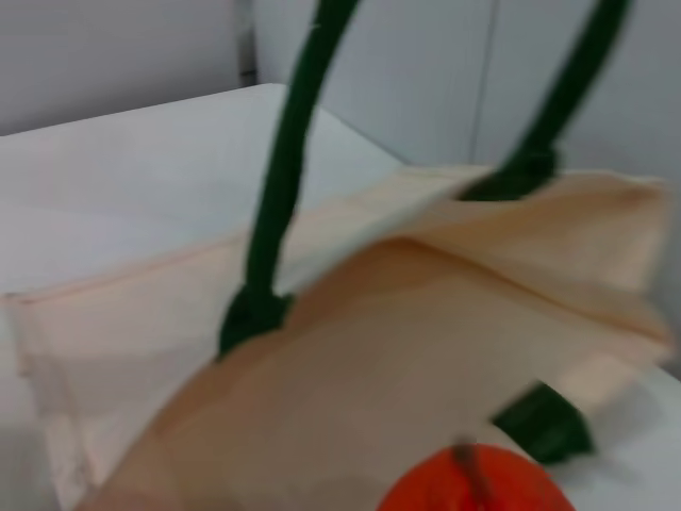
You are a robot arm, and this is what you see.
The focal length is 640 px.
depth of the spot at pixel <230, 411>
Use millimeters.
379 millimeters.
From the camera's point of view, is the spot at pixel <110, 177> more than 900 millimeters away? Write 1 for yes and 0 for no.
0
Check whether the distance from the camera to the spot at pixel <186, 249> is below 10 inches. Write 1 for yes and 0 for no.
0
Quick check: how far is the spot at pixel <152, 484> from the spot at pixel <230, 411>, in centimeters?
They're about 5.9 centimeters apart.
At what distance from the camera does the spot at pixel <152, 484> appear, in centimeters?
Maybe 33.8 centimeters.
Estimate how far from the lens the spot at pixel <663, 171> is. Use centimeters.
Somewhere near 42.4 centimeters.
